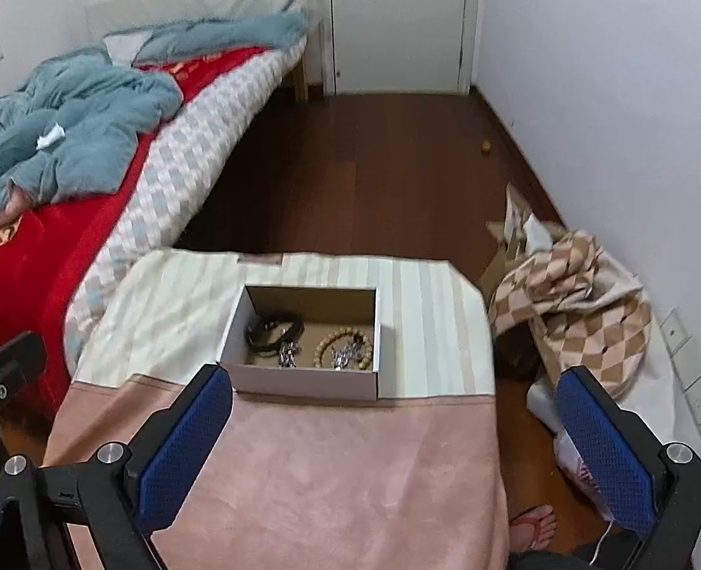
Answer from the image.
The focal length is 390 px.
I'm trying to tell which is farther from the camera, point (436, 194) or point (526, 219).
point (436, 194)
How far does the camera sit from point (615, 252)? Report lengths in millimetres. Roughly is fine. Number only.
906
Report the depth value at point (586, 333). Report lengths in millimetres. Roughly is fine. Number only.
757
